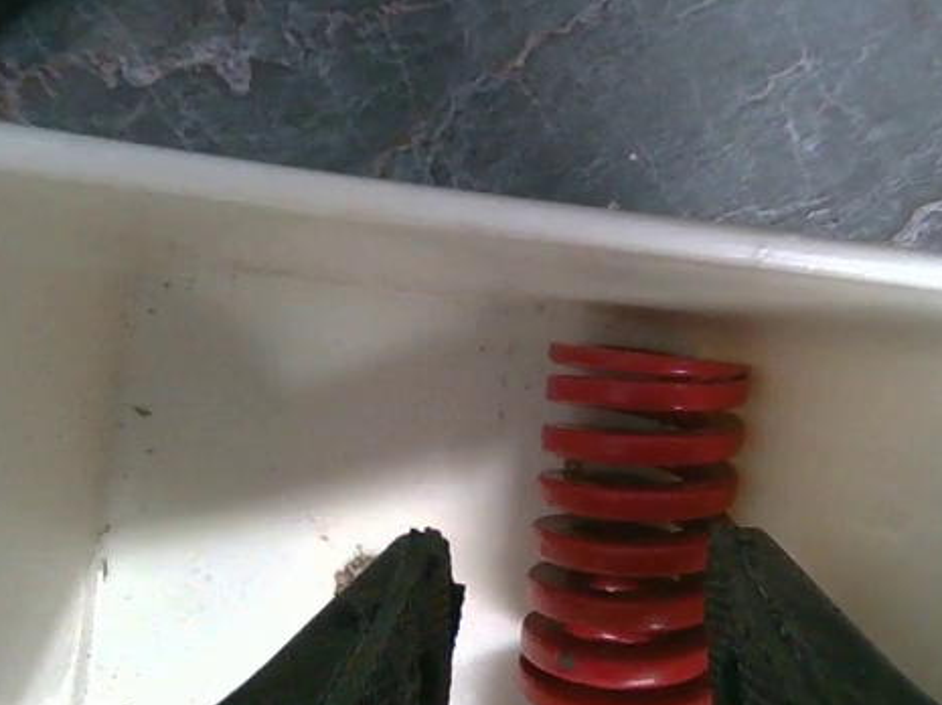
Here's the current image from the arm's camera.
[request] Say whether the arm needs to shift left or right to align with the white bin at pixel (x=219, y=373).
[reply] left
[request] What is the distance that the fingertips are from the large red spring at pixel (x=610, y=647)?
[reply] 1.7 cm
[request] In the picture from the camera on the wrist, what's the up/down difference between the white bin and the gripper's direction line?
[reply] up by 1.5 cm
